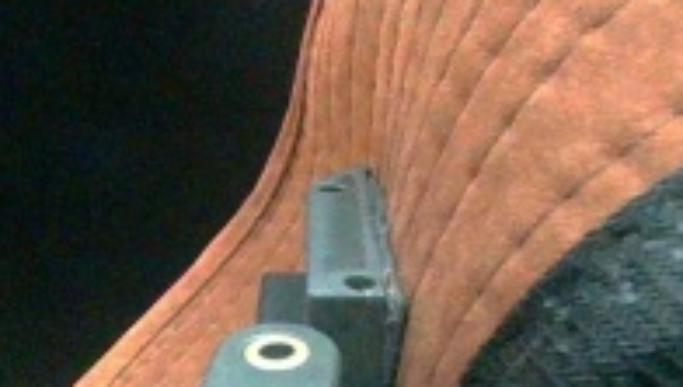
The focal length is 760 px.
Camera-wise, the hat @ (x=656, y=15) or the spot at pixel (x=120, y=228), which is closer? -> The hat @ (x=656, y=15).
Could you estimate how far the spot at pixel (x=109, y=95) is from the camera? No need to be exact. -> About 47 inches.
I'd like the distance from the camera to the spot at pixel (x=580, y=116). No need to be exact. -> About 3 inches.
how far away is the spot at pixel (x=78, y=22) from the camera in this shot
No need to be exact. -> About 45 inches.
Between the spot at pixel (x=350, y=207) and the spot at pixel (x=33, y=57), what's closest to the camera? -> The spot at pixel (x=350, y=207).
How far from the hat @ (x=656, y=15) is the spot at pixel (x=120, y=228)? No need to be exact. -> About 49 inches.
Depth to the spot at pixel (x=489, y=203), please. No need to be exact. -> About 3 inches.
